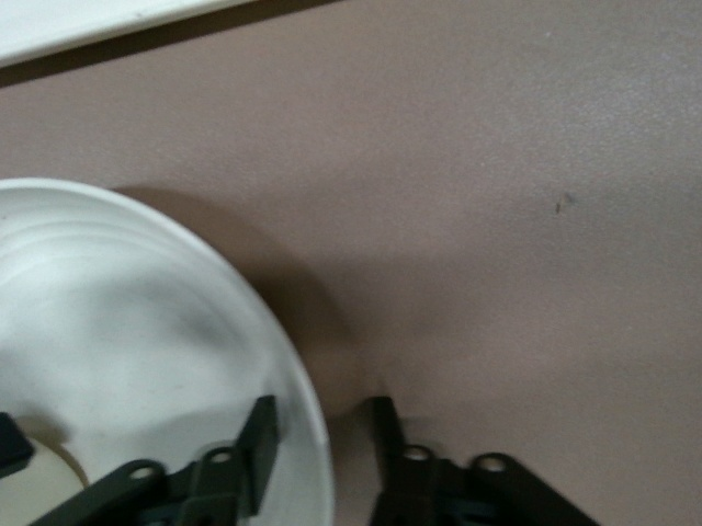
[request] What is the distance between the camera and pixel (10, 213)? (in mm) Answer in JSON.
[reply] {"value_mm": 145}
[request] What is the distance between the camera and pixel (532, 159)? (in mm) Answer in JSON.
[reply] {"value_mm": 137}
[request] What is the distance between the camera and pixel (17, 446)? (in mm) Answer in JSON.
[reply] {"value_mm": 160}
